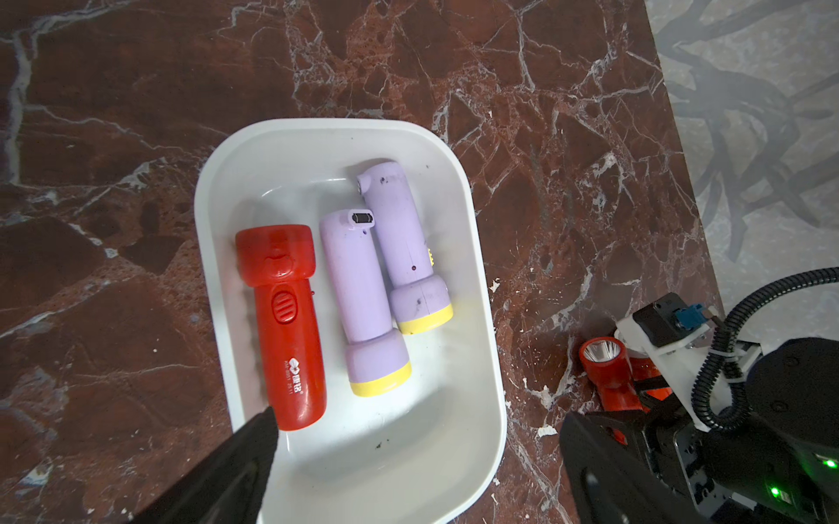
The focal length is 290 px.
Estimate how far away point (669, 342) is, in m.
0.237
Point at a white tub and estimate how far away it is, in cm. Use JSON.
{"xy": [397, 457], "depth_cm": 23.9}
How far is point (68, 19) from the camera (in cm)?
17.9
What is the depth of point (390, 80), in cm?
26.1
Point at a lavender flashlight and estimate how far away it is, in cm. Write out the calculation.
Position in the image: (377, 352)
Endpoints: (342, 210), (384, 392)
Span in the image = √((384 - 342)² + (392 - 210)²) = 187 px
Actual span ≈ 11.9 cm
Distance from the camera = focal length × actual span / span in the image = 290 × 11.9 / 187 = 18.5 cm
